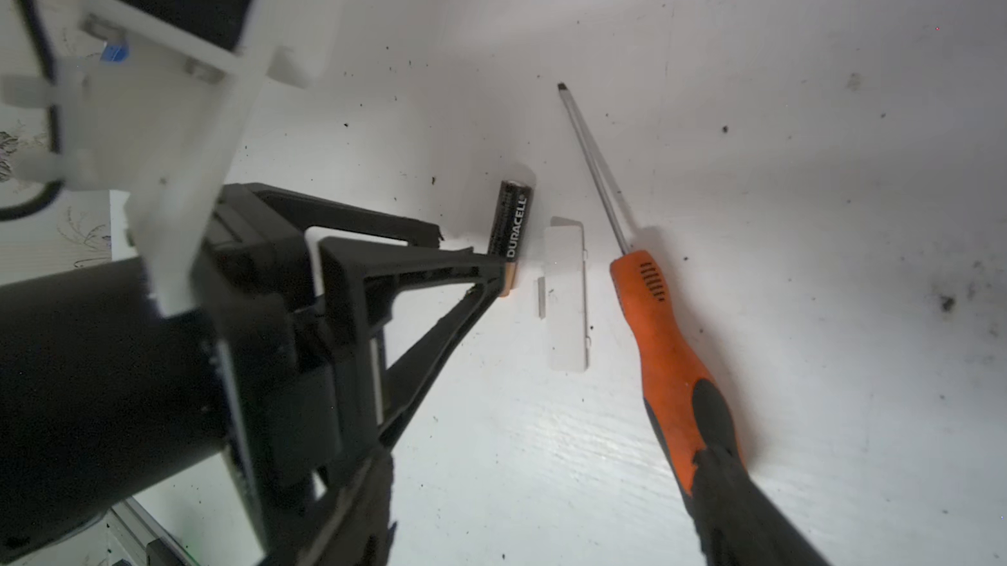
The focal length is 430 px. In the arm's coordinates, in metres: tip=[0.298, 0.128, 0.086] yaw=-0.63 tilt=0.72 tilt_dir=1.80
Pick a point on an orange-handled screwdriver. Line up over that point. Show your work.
Orange-handled screwdriver: at (691, 417)
Going straight down, the gripper lands at: (638, 382)
Offset right in the image ≈ 0.019 m
Offset up in the image ≈ -0.005 m
Image right, in the arm's axes = (cos(yaw), sin(yaw)) = (cos(-0.63), sin(-0.63)) = (0.808, -0.589)
Image up, in the arm's axes = (-sin(yaw), cos(yaw)) = (0.589, 0.808)
Move = offset right × image right + offset up × image up = 0.019 × (0.808, -0.589) + (-0.005) × (0.589, 0.808) = (0.012, -0.015) m
New position = tip + move = (0.298, 0.128) + (0.012, -0.015) = (0.310, 0.113) m
Length of the move = √(0.012² + (-0.015)²) = 0.019 m
Already lined up (within 0.02 m)? 0.019 < 0.02, so yes
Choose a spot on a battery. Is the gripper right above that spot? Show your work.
Battery: at (515, 192)
Going straight down, the gripper lands at: (638, 382)
Offset right in the image ≈ -0.061 m
Offset up in the image ≈ 0.062 m
Image right, in the arm's axes = (cos(yaw), sin(yaw)) = (cos(-0.63), sin(-0.63)) = (0.808, -0.589)
Image up, in the arm's axes = (-sin(yaw), cos(yaw)) = (0.589, 0.808)
Move = offset right × image right + offset up × image up = -0.061 × (0.808, -0.589) + 0.062 × (0.589, 0.808) = (-0.013, 0.086) m
New position = tip + move = (0.298, 0.128) + (-0.013, 0.086) = (0.285, 0.214) m
Length of the move = √((-0.013)² + 0.086²) = 0.087 m
Lined up (within 0.02 m)? 0.087 ≥ 0.02, so no
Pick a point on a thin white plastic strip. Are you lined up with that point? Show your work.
Thin white plastic strip: at (562, 237)
Going straight down, the gripper lands at: (638, 382)
Offset right in the image ≈ -0.043 m
Offset up in the image ≈ 0.044 m
Image right, in the arm's axes = (cos(yaw), sin(yaw)) = (cos(-0.63), sin(-0.63)) = (0.808, -0.589)
Image up, in the arm's axes = (-sin(yaw), cos(yaw)) = (0.589, 0.808)
Move = offset right × image right + offset up × image up = -0.043 × (0.808, -0.589) + 0.044 × (0.589, 0.808) = (-0.009, 0.061) m
New position = tip + move = (0.298, 0.128) + (-0.009, 0.061) = (0.289, 0.189) m
Length of the move = √((-0.009)² + 0.061²) = 0.062 m
Lined up (within 0.02 m)? 0.062 ≥ 0.02, so no
